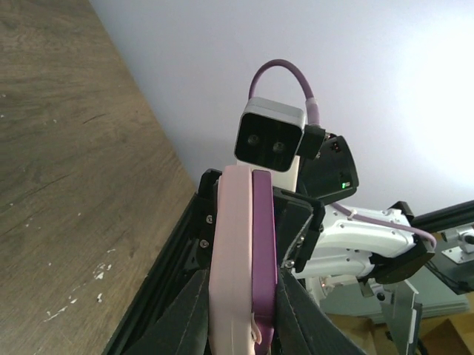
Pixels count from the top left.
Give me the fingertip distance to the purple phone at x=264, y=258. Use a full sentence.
The purple phone at x=264, y=258 is located 0.6 inches from the end effector's fingertips.
